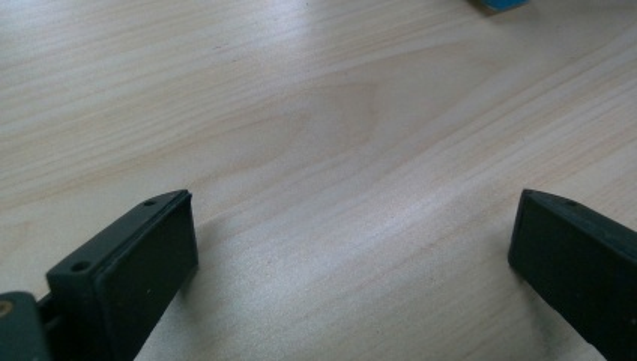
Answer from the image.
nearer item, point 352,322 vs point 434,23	point 352,322
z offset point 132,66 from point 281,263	3 centimeters
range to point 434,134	12 centimeters
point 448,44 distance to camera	14 centimeters
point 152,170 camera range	11 centimeters
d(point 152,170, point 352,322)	8 centimeters
